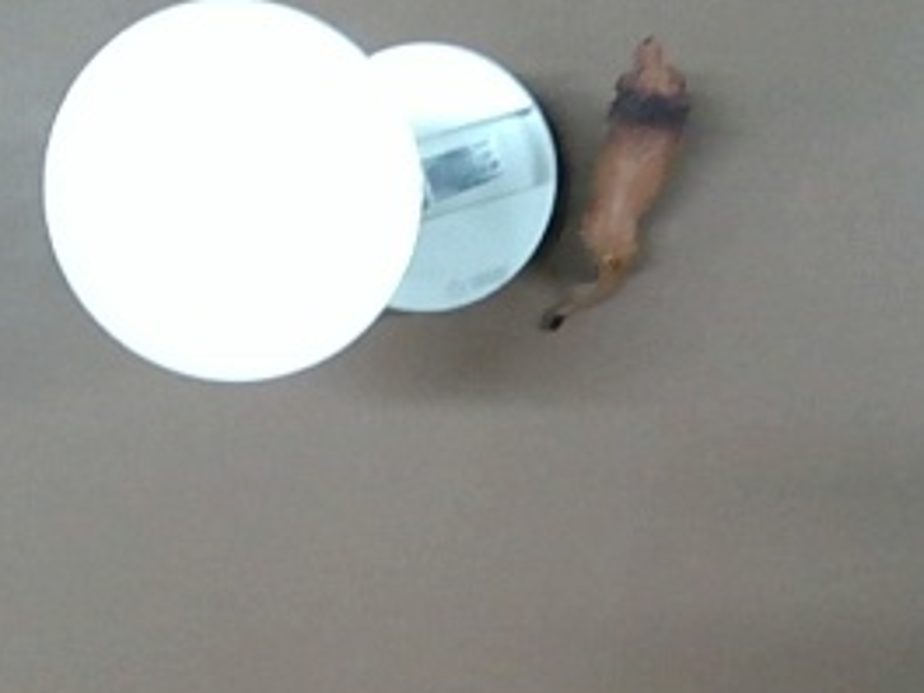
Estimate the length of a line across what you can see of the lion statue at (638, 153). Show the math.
True span ≈ 11.2 cm
Endpoints: (594, 303), (667, 58)
Span in the image = √((667 - 594)² + (303 - 58)²) = 256 px
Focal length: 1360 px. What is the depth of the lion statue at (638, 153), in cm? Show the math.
Depth = focal length · true span / span in the image = 1360 · 11.2 / 256 = 59.5 cm
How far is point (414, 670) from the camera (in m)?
0.68
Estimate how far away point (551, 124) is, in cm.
63.1
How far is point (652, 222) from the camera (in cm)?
63.7
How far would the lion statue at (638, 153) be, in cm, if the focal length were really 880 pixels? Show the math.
Depth = focal length · true span / span in the image = 880 · 11.2 / 256 = 38.5 cm
